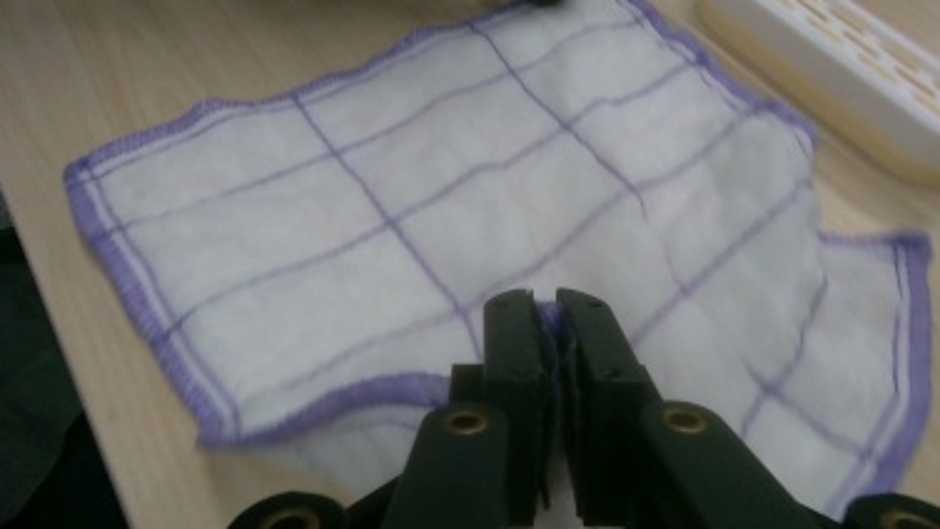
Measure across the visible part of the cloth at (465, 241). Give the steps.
Physical size: about 32.2 cm
Edge pixels: (78, 221), (925, 265)
Size in pixels = sqrt((925 - 78)^2 + (265 - 221)^2) = 848 px
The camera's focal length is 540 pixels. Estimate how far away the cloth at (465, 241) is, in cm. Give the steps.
Distance = focal length * physical size / size in pixels = 540 * 32.2 / 848 = 20.5 cm
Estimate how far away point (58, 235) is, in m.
0.189
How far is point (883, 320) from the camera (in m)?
0.200
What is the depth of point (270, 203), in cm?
20.3
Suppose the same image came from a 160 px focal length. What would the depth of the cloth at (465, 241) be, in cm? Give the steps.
Distance = focal length * physical size / size in pixels = 160 * 32.2 / 848 = 6.1 cm
